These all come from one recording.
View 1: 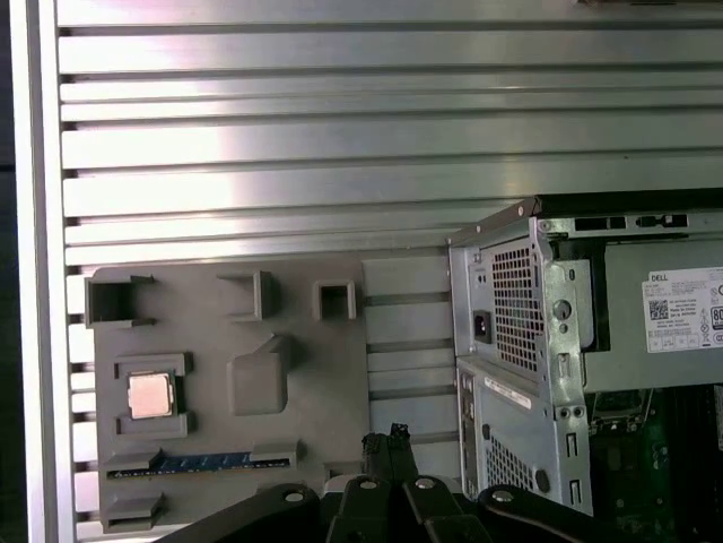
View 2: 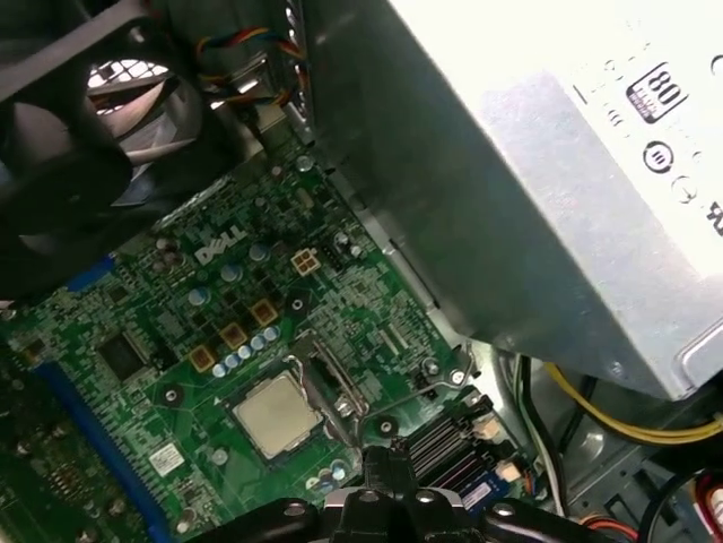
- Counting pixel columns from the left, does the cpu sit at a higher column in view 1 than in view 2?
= no
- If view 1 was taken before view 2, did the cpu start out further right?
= no
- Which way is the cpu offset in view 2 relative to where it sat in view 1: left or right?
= right
